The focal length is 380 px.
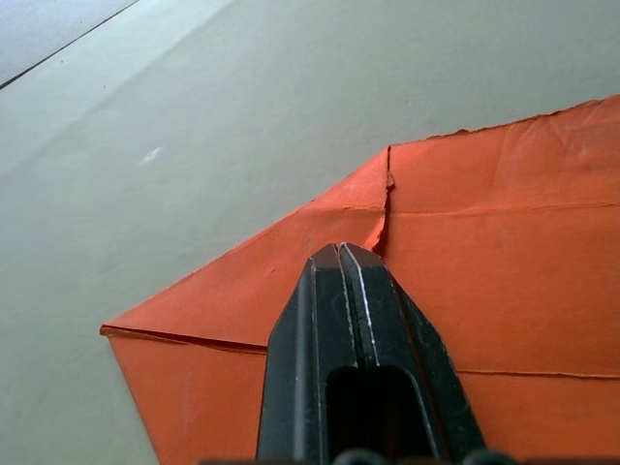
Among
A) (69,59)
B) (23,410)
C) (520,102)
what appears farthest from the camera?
(69,59)

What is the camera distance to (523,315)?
0.09 metres

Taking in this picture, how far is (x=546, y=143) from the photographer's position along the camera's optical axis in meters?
0.12

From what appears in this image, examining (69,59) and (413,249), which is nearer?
(413,249)

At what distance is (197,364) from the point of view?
9.1 cm

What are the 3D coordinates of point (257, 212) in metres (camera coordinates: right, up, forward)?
(-0.016, 0.006, 0.118)

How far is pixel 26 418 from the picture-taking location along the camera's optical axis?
89mm

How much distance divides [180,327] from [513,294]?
8.4 centimetres

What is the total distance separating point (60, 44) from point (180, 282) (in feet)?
0.57

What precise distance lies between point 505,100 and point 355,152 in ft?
0.20

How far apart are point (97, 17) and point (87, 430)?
0.22 meters

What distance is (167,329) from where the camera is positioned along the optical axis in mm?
97

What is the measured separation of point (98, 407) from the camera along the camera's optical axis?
8.9 cm

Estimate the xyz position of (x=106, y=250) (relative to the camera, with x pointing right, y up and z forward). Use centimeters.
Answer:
(-6.3, -0.6, 11.6)

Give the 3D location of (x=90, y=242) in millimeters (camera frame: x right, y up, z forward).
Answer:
(-69, -4, 119)

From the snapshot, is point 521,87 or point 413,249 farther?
point 521,87

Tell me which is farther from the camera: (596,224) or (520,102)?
(520,102)

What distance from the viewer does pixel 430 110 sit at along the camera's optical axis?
0.464ft

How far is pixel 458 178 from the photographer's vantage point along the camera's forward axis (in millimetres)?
117

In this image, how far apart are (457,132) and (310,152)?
0.05 m

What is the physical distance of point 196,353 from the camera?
92 mm

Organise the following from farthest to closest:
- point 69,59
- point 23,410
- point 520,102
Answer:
point 69,59 → point 520,102 → point 23,410
